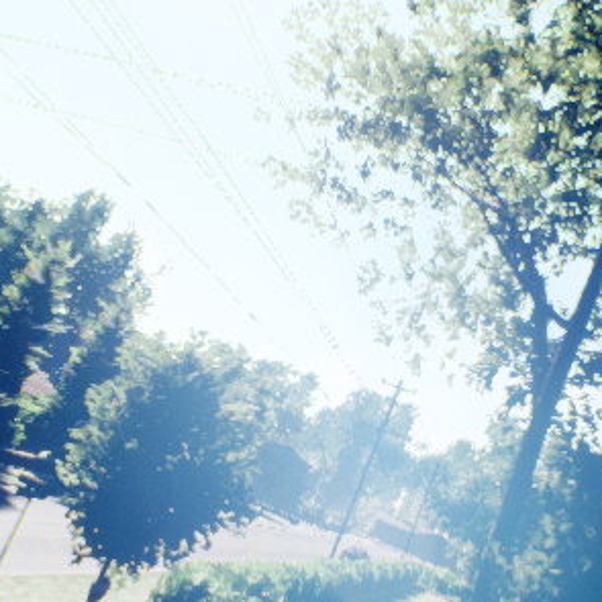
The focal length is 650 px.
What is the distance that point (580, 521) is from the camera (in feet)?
31.0

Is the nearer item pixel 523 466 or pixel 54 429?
pixel 523 466

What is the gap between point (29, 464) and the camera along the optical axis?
32.8 metres

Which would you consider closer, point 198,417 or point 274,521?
point 198,417

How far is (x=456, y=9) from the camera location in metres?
17.9

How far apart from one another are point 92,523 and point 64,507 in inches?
642

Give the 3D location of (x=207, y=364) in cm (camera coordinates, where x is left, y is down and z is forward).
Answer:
(178, 131, 1273)

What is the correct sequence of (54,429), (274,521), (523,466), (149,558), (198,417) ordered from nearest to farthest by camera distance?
(149,558), (198,417), (523,466), (54,429), (274,521)

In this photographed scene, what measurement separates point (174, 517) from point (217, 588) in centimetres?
389

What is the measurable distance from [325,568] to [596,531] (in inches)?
734

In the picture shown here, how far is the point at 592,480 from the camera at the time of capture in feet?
33.4

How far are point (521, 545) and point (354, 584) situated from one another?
87.2 feet

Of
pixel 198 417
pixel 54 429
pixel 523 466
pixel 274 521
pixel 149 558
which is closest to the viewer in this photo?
pixel 149 558

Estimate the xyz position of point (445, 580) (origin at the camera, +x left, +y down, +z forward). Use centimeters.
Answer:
(-1493, 2885, 6315)

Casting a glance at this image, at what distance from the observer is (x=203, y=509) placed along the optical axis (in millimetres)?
11802

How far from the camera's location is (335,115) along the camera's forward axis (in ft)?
72.0

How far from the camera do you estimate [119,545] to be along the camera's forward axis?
1183 centimetres

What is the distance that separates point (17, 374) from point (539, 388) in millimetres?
23851

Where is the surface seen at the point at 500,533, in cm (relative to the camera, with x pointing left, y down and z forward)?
(-498, 582, 1533)

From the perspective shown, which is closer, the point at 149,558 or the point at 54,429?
the point at 149,558

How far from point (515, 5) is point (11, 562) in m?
17.8

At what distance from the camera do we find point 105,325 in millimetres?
38827

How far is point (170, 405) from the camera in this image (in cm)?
1223
